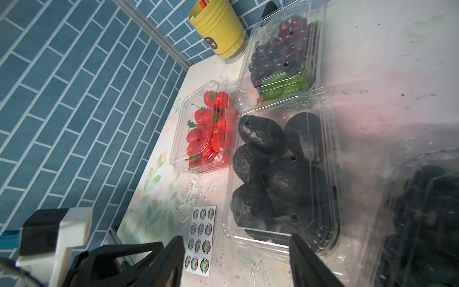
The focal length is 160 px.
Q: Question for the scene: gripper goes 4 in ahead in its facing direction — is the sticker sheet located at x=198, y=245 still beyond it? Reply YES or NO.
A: YES
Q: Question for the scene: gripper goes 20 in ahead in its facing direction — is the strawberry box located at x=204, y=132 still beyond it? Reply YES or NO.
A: NO
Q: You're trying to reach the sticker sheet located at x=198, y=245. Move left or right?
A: I'm going with left.
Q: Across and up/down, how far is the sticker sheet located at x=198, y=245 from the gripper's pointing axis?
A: Aligning the claw with the sticker sheet located at x=198, y=245 in gripper coordinates takes 2.8 in left and 9.3 in down.
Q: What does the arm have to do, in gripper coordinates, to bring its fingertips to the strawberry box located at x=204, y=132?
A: Move 2.5 in left, 1.6 in down and 10.7 in forward.
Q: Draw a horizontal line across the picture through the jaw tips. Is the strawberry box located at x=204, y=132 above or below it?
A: In the picture, the strawberry box located at x=204, y=132 is above the jaw tips.
